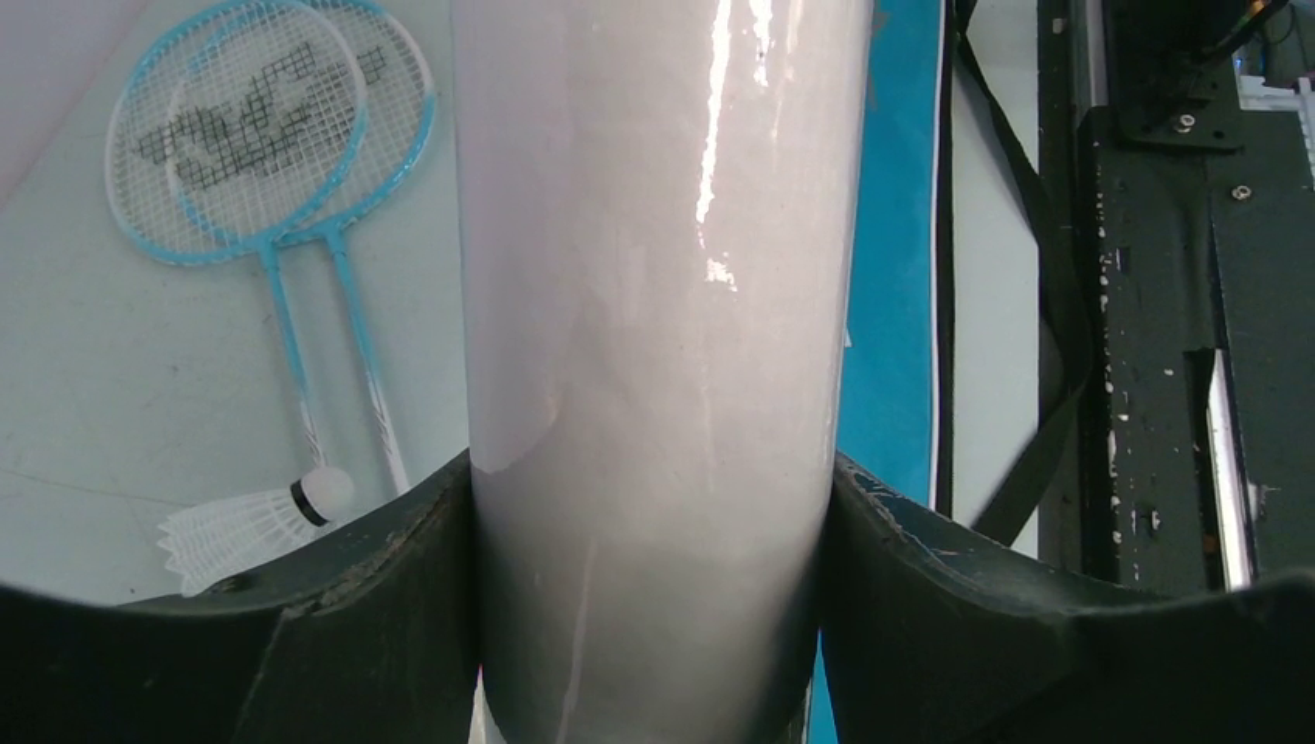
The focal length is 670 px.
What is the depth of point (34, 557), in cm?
36.9
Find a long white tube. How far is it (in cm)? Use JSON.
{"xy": [659, 117], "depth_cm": 7.7}
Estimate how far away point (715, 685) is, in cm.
9.7
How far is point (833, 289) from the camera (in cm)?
9.3
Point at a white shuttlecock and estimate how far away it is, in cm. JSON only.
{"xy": [244, 530], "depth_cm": 31.5}
